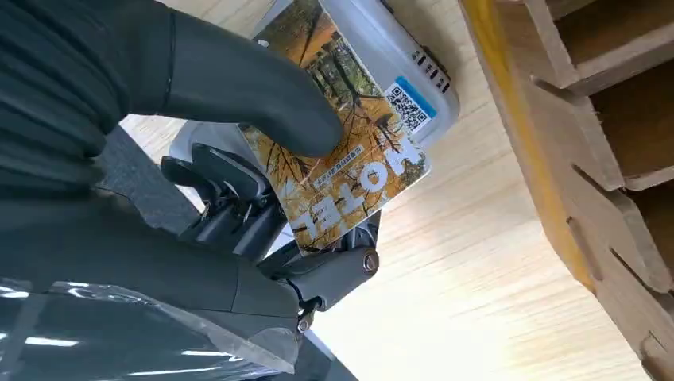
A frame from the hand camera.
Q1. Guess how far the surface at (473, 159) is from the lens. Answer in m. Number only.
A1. 0.184

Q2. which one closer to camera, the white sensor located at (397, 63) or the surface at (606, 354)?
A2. white sensor located at (397, 63)

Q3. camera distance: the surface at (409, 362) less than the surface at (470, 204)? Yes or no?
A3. no

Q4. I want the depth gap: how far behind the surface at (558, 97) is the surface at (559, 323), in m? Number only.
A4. 0.144

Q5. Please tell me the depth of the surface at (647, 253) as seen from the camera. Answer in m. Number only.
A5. 0.077

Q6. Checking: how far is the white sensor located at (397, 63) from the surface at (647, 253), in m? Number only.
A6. 0.103

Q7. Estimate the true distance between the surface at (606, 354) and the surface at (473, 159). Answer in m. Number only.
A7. 0.182

